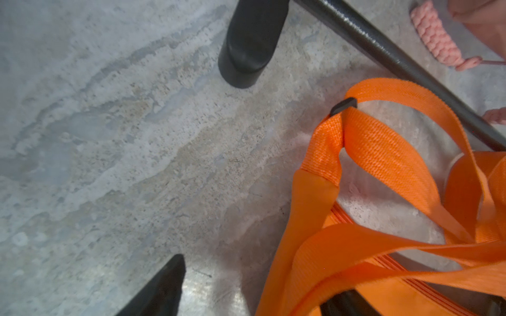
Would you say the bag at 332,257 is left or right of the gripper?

right

